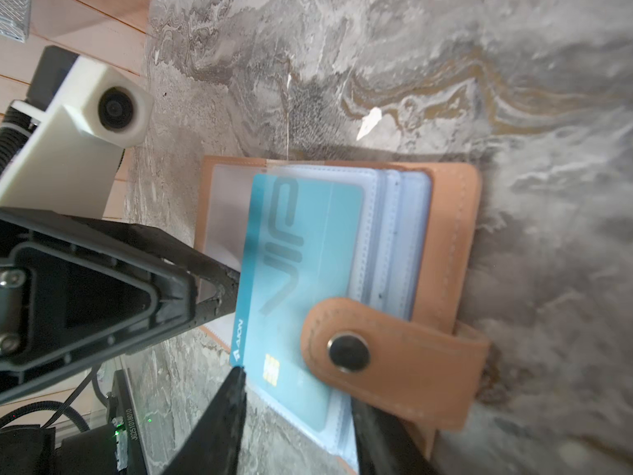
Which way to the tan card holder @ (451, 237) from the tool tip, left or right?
right

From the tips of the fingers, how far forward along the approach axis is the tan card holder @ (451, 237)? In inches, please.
approx. 0.2 inches

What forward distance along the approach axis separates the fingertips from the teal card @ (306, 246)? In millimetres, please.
approx. 24 millimetres

